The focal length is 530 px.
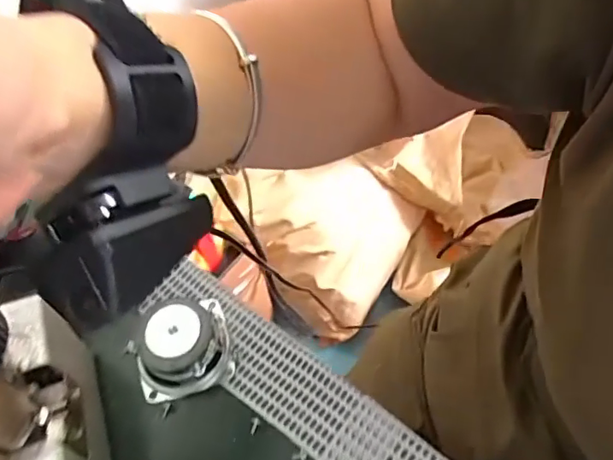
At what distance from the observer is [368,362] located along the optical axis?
442 millimetres

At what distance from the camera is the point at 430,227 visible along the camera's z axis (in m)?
1.088

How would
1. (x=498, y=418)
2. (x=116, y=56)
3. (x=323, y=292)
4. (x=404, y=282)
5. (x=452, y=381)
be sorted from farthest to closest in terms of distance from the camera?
(x=404, y=282) → (x=323, y=292) → (x=452, y=381) → (x=498, y=418) → (x=116, y=56)

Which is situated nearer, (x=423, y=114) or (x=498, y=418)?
(x=423, y=114)

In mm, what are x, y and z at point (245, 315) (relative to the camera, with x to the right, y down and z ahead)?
(-38, 54, 337)

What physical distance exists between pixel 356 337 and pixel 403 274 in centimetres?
16.7

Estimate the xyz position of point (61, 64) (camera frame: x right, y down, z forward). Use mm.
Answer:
(-64, -43, 140)

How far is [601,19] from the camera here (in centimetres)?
17.9

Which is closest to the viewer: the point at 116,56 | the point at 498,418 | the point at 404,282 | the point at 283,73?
the point at 116,56

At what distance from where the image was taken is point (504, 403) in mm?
332

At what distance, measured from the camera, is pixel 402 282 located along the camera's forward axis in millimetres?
1106

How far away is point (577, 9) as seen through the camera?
0.598 feet

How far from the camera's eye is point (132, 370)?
31.6 cm

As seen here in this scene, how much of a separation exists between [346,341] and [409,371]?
0.613m

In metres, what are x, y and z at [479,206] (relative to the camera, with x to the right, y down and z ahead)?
(0.348, -0.047, 1.074)

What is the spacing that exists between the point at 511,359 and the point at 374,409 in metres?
0.110

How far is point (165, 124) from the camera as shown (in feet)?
0.561

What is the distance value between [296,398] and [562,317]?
5.99 inches

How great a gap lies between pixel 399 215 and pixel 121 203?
895 millimetres

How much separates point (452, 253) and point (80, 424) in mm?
954

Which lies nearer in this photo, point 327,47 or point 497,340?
point 327,47

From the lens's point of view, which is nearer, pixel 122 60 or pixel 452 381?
pixel 122 60

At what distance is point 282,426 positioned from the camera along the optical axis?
11.86 inches
